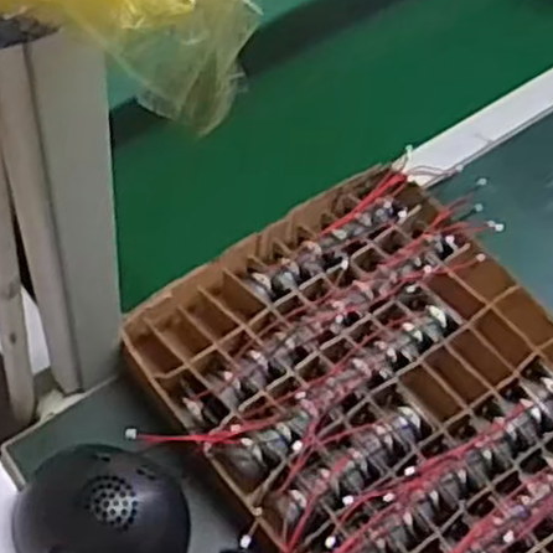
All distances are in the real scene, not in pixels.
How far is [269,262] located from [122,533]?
0.893 ft

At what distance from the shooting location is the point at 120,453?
67.4 centimetres

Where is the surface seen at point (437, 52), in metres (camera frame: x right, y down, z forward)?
(0.208, -0.290, 1.170)

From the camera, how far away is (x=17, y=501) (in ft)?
2.19

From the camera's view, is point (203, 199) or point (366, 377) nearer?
point (366, 377)

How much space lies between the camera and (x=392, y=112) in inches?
47.63

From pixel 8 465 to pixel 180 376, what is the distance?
153 millimetres

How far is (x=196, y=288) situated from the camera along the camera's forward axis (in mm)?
747

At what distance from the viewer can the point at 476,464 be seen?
0.71m

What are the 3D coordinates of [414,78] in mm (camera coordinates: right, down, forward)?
(182, -262, 1192)

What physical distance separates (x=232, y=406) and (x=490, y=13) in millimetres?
684

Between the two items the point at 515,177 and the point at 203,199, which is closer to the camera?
the point at 515,177

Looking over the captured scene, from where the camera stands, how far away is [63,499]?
634mm

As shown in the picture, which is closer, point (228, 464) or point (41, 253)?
point (41, 253)

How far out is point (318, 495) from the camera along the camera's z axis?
26.55 inches

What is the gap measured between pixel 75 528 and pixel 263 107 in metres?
0.76

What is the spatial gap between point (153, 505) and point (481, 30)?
76.9 cm

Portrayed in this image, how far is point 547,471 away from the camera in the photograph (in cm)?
71.5

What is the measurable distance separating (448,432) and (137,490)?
25.1cm

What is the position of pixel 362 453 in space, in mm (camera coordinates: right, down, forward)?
(66, 137, 701)

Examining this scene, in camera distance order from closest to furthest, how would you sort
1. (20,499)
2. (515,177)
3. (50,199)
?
(50,199)
(20,499)
(515,177)

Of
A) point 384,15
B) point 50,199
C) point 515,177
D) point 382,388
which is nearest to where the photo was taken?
point 50,199

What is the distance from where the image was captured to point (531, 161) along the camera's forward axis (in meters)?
0.94
